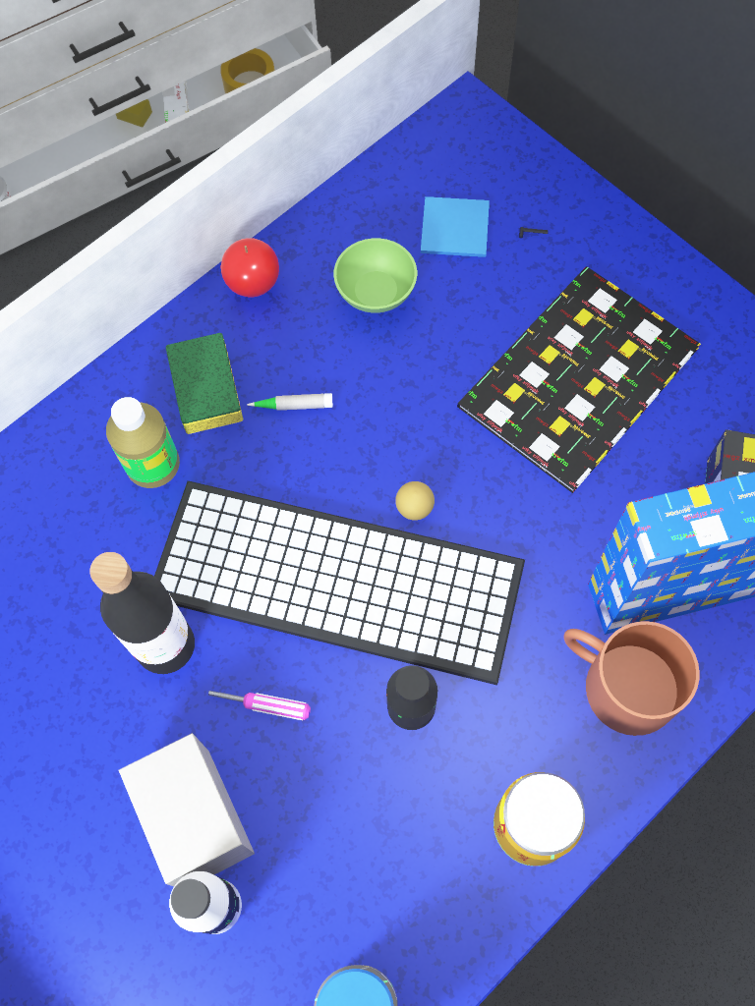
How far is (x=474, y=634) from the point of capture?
1093 millimetres

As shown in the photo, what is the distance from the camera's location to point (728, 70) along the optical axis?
3.963ft

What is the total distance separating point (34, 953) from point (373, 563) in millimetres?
474

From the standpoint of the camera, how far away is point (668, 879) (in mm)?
1666

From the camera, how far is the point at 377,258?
1.26 m

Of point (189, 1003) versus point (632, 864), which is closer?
point (189, 1003)

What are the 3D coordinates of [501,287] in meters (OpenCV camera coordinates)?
(0.140, -0.243, 1.262)

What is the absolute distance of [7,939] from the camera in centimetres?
101.1

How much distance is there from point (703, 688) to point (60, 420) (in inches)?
28.41

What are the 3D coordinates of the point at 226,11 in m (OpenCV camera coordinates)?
(-0.270, -0.880, 2.001)

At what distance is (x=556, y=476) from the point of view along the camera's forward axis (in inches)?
45.75

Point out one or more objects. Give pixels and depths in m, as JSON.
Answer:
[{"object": "jar", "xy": [539, 818], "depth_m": 0.950}, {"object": "bowl", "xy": [375, 275], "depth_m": 1.266}]

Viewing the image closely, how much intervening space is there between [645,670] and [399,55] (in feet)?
2.37

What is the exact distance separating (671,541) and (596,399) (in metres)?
0.32

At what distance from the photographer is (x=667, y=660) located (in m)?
1.08

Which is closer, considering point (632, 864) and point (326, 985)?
point (326, 985)

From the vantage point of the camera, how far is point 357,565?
3.680ft

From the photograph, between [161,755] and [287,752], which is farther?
[287,752]
